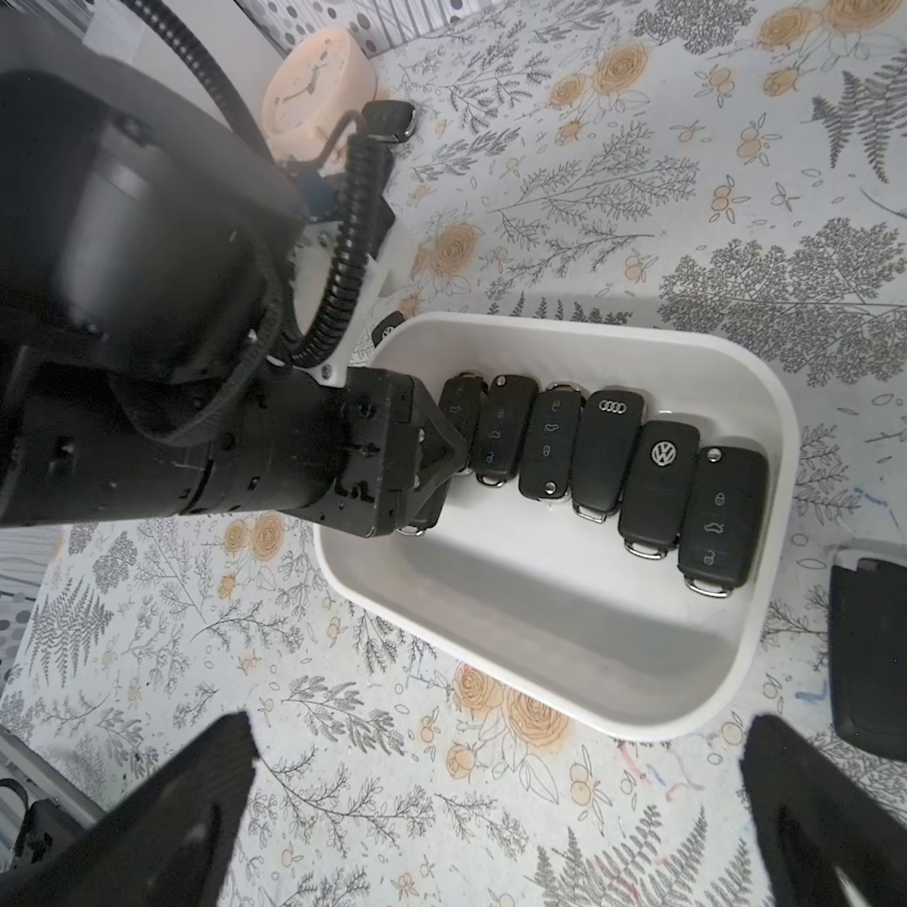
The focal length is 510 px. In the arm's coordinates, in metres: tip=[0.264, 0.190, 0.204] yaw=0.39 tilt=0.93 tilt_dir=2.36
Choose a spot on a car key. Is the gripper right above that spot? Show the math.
Car key: pixel (728, 483)
Going straight down, the gripper lands at: (678, 695)
Offset right in the image ≈ 0.039 m
Offset up in the image ≈ 0.091 m
Image right, in the arm's axes = (cos(yaw), sin(yaw)) = (cos(0.39), sin(0.39)) = (0.925, 0.380)
Image up, in the arm's axes = (-sin(yaw), cos(yaw)) = (-0.380, 0.925)
Move = offset right × image right + offset up × image up = 0.039 × (0.925, 0.380) + 0.091 × (-0.380, 0.925) = (0.001, 0.099) m
Target = tip + move = (0.264, 0.190) + (0.001, 0.099) = (0.265, 0.289) m
Distance to move = √(0.001² + 0.099²) = 0.099 m
Lined up (within 0.02 m)? 0.099 ≥ 0.02, so no
